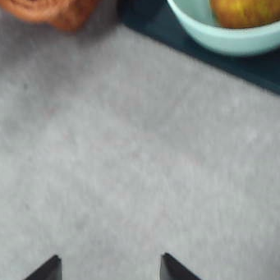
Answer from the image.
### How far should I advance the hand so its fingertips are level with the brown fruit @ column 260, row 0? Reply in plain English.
The fingertips would draw even with the brown fruit @ column 260, row 0 after a forward move of 18.7 centimetres.

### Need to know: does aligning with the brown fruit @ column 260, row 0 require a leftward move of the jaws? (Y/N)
N.

